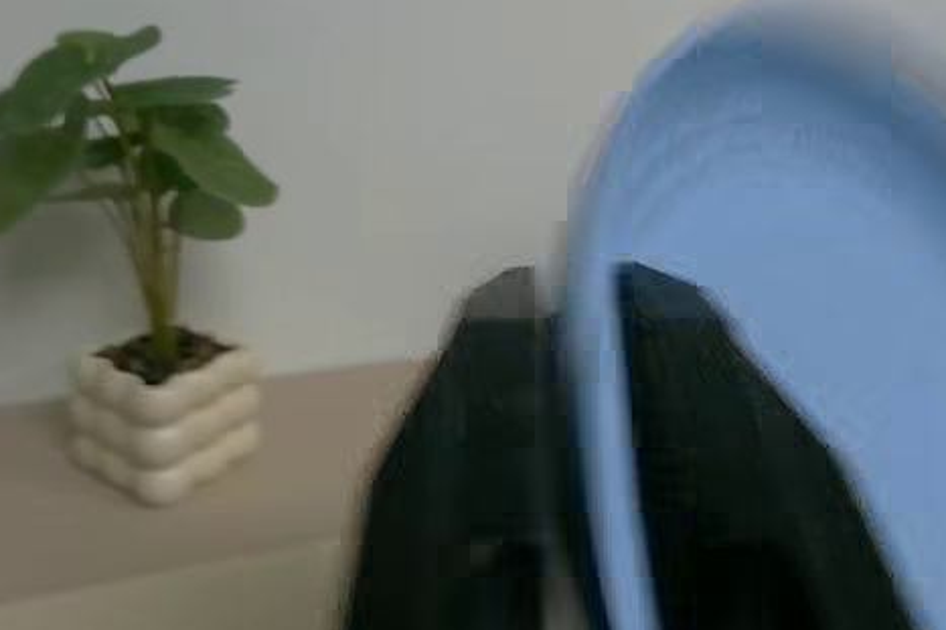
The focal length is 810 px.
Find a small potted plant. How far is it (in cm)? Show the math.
Pixel: (140, 150)
Opposite edges: (55, 45), (235, 460)
Size in the image = √((235 - 55)² + (460 - 45)²) = 452 px
Real size ≈ 26.6 cm
Depth = focal length · real size / size in the image = 810 · 26.6 / 452 = 47.7 cm
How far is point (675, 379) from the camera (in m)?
0.069
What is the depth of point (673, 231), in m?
0.130
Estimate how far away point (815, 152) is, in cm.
15.8
